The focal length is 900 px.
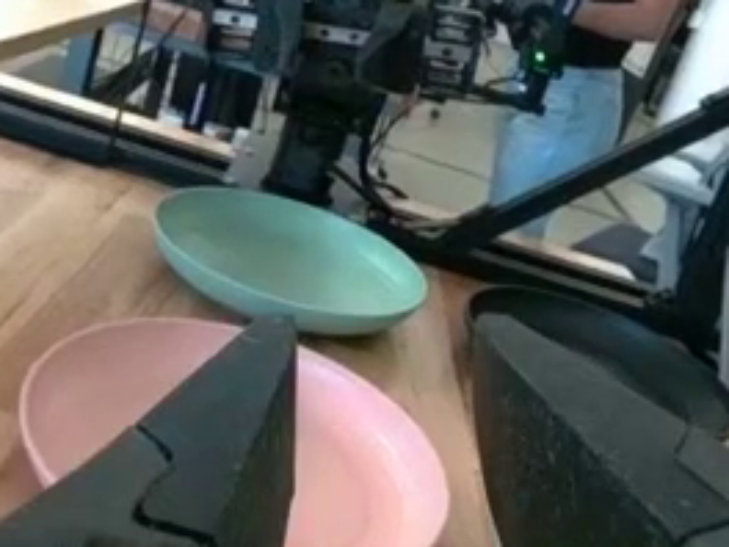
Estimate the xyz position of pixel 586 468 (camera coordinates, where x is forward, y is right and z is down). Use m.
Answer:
(0.075, 0.018, 0.016)

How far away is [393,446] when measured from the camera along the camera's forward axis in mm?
464

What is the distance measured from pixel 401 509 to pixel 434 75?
0.964ft

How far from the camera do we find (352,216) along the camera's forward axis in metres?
0.78

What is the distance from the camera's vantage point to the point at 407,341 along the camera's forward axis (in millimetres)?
621

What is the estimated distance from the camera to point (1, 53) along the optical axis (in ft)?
1.39

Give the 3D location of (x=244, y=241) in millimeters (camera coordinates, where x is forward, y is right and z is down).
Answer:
(659, -89, -24)

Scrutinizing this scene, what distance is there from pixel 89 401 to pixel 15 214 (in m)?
0.23

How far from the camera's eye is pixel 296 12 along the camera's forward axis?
559 millimetres

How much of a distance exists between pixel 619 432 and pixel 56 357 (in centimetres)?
39.0

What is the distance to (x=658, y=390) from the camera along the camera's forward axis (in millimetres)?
675

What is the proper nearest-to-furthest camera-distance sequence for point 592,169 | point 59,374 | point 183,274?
point 59,374
point 183,274
point 592,169

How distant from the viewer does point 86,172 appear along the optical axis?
0.72 m

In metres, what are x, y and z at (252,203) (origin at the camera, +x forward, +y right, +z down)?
(0.687, -0.087, -0.055)

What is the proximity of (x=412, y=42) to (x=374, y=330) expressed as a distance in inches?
7.30

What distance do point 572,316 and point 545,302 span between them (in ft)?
0.08

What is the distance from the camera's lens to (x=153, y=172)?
76.3 cm

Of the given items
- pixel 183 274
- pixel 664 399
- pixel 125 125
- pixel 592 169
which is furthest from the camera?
pixel 125 125

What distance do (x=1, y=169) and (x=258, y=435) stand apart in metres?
0.66

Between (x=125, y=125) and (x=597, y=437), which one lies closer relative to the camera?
(x=597, y=437)

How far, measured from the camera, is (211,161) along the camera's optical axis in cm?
81.3

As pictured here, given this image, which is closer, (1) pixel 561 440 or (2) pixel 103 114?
(1) pixel 561 440

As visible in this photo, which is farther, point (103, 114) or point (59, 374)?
point (103, 114)
